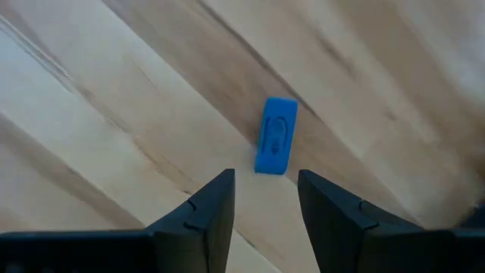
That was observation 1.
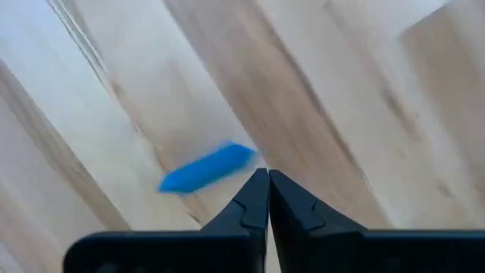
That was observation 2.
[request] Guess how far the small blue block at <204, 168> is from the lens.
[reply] ~13.9 centimetres.
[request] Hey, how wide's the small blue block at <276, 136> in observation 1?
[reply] ~2.0 centimetres.
